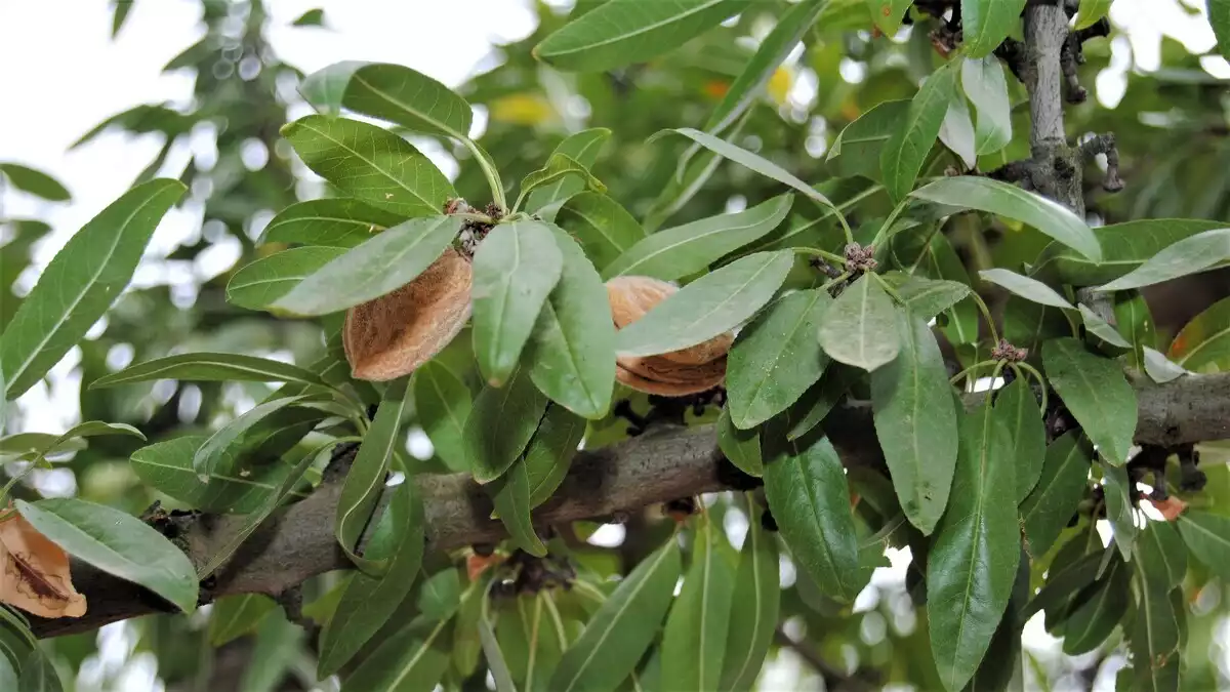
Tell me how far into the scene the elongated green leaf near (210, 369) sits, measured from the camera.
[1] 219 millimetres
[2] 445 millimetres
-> 2
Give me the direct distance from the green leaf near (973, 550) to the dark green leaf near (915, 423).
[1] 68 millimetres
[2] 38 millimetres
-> 2
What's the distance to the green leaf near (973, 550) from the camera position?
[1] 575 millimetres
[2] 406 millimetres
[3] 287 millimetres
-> 2
